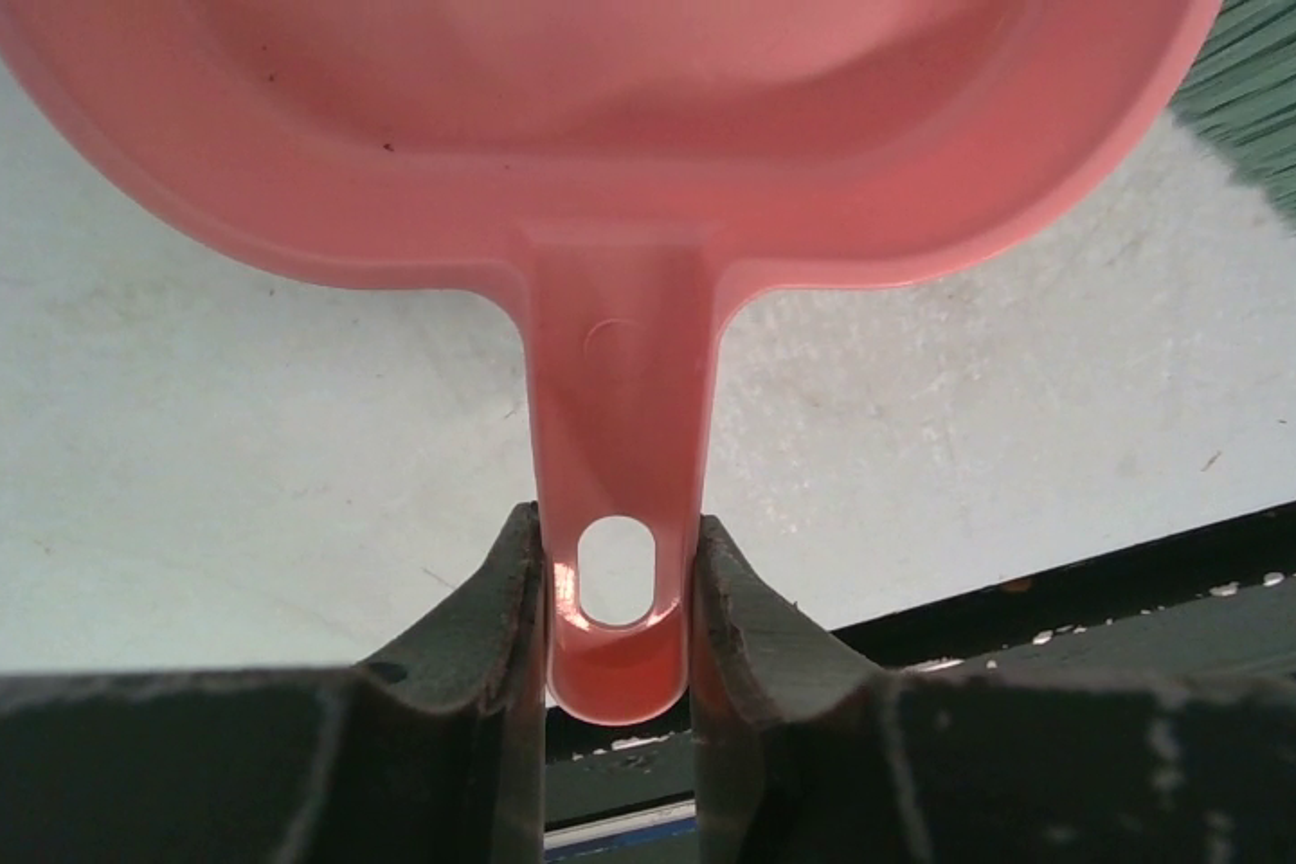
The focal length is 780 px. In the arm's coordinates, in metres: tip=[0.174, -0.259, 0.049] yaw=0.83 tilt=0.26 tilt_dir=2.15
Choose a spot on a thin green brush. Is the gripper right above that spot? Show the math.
Thin green brush: at (1287, 98)
Where the gripper would land: (634, 527)
Error right in the image ≈ 0.125 m
Error up in the image ≈ 0.068 m
Image right, in the arm's axes = (cos(yaw), sin(yaw)) = (cos(0.83), sin(0.83)) = (0.675, 0.738)
Image up, in the arm's axes = (-sin(yaw), cos(yaw)) = (-0.738, 0.675)
Move = error right × image right + error up × image up = 0.125 × (0.675, 0.738) + 0.068 × (-0.738, 0.675) = (0.034, 0.138) m
New position = tip + move = (0.174, -0.259) + (0.034, 0.138) = (0.208, -0.121) m
Length of the move = √(0.034² + 0.138²) = 0.142 m
Lined up (within 0.02 m)? 0.142 ≥ 0.02, so no
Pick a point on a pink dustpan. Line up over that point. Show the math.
Pink dustpan: at (614, 162)
Where the gripper would land: (634, 527)
Error right in the image ≈ -0.001 m
Error up in the image ≈ 0.067 m
Image right, in the arm's axes = (cos(yaw), sin(yaw)) = (cos(0.83), sin(0.83)) = (0.675, 0.738)
Image up, in the arm's axes = (-sin(yaw), cos(yaw)) = (-0.738, 0.675)
Move = error right × image right + error up × image up = -0.001 × (0.675, 0.738) + 0.067 × (-0.738, 0.675) = (-0.050, 0.044) m
New position = tip + move = (0.174, -0.259) + (-0.050, 0.044) = (0.124, -0.215) m
Length of the move = √((-0.050)² + 0.044²) = 0.067 m
Already lined up (within 0.02 m)? 0.067 ≥ 0.02, so no
